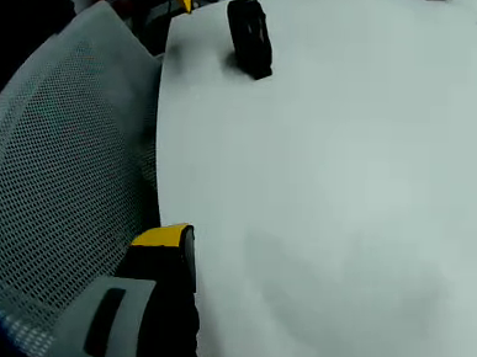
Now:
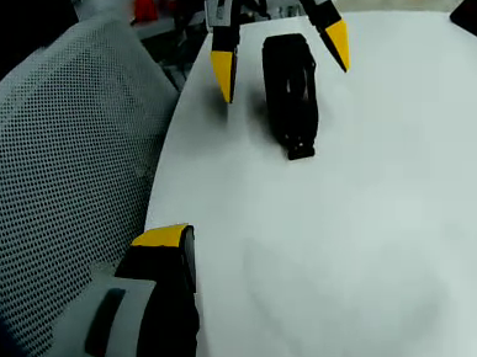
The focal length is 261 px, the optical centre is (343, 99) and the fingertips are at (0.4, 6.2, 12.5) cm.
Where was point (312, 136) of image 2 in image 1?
[269, 61]
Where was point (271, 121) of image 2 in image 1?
[238, 57]
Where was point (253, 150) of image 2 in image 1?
[225, 88]
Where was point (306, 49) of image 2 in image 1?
[260, 5]
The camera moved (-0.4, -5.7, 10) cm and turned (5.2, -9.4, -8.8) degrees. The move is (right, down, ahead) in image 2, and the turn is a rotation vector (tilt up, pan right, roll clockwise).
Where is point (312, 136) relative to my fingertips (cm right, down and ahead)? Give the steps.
Same point in image 1: (269, 61)
Lens distortion: small
Without the rotation = (269, 61) rotated by (-5.2, 9.4, 8.8) degrees = (319, 78)
Parallax in y = 78 - 136 = -58 px
Pixels from centre = 78 - 99 = -21 px
Depth = (focal length × move down - pixels from centre × move ahead) / parallax = (261 × (-5.7) - (-21) × 10) / (-58) = (-1487.7 - (-210)) / (-58) = -1277.7 / (-58) = 22.0 cm
Right of the camera = (x - centre x) × depth / focal length = (312 - 343) × 22.0 / 261 = -2.6 cm
Down from the camera = (y - centre y) × depth / focal length = (136 - 99) × 22.0 / 261 = 3.1 cm
From the fingertips = (right, down, depth) - fingertips = (-2.6, 3.1, 22.0) - (0.4, 6.2, 12.5) = (-3.0, -3.1, 9.5) cm
Would closing now pinch that exact spot? no
